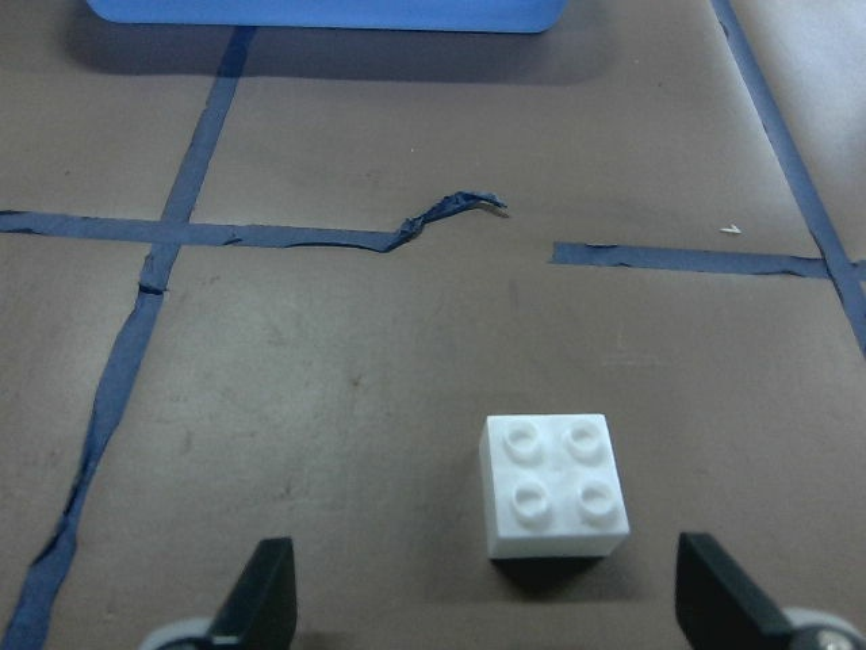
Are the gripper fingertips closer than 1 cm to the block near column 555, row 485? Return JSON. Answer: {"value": false}
